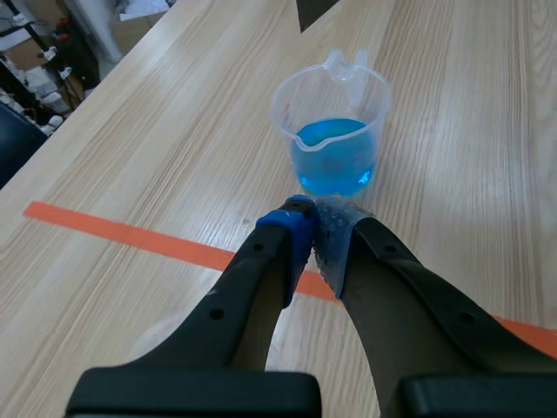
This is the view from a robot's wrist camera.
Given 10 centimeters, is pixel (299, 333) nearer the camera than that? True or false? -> False
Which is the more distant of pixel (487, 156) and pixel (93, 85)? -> pixel (93, 85)
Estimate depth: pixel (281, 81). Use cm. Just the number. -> 44
